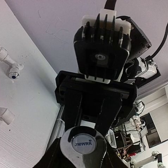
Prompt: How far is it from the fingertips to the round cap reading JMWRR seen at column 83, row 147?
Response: 0.7 inches

